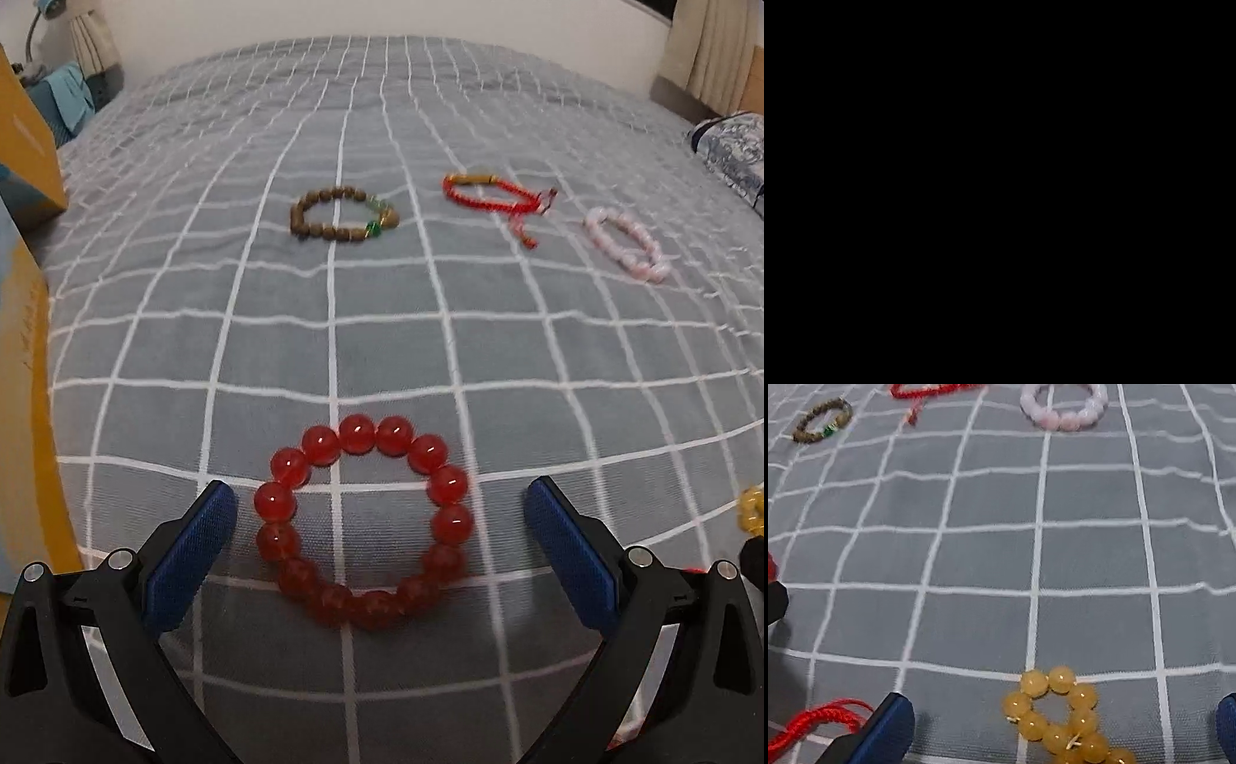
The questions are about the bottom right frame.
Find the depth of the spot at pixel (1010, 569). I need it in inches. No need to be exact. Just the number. 6
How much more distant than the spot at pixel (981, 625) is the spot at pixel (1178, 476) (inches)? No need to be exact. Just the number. 1
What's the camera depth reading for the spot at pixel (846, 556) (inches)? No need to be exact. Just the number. 7
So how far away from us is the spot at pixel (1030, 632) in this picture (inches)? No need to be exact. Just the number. 6
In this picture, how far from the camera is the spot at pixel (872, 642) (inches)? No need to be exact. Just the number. 6
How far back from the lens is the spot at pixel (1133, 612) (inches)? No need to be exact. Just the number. 6
